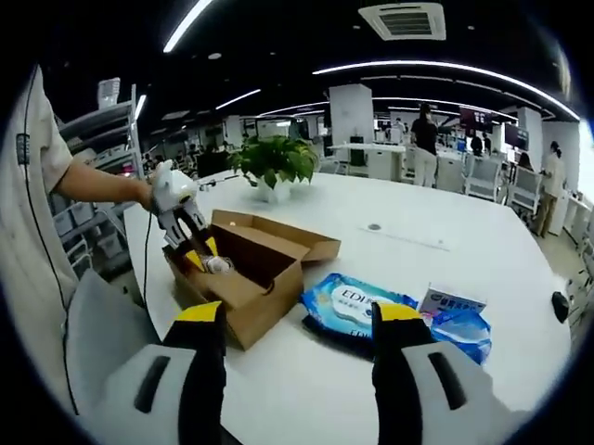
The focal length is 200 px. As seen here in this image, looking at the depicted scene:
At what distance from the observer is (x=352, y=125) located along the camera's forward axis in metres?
5.136

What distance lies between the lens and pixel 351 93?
4.709 m

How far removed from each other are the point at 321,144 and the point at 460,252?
5.645m

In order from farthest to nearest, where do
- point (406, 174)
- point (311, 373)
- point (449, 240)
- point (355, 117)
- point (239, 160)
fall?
point (355, 117)
point (406, 174)
point (239, 160)
point (449, 240)
point (311, 373)

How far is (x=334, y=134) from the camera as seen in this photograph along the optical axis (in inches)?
214.48

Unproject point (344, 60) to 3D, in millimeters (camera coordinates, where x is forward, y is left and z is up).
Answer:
(3058, -993, 3368)

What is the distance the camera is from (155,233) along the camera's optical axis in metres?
0.669

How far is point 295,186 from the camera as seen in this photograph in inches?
41.24

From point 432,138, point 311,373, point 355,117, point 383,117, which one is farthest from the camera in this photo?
point 383,117

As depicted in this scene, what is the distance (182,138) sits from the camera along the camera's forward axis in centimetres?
509.1

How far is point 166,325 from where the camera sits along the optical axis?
27.6 centimetres

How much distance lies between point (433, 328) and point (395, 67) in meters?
5.191

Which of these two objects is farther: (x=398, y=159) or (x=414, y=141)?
(x=398, y=159)

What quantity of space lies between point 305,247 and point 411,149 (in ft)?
9.091

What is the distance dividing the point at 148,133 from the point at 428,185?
24.225 ft

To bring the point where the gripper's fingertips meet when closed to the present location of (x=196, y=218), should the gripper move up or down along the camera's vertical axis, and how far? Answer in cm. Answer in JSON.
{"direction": "up", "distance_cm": 5.7}

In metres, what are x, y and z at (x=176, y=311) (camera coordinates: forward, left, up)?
(0.315, 0.250, -0.191)

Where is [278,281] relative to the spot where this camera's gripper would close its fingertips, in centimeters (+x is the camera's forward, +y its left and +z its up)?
(15.2, 4.0, -3.7)

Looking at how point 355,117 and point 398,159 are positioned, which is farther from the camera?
point 355,117

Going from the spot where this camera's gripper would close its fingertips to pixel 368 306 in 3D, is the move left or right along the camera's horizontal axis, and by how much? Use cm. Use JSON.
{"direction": "right", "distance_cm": 9.7}

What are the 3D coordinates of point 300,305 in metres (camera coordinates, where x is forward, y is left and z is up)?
(0.332, -0.004, -0.157)

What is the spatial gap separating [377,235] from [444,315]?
0.338 meters

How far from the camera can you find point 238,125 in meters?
5.599

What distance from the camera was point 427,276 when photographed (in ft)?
1.128

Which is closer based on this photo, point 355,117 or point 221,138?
point 355,117

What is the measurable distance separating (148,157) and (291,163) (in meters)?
6.243

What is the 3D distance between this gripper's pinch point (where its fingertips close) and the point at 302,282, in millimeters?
211
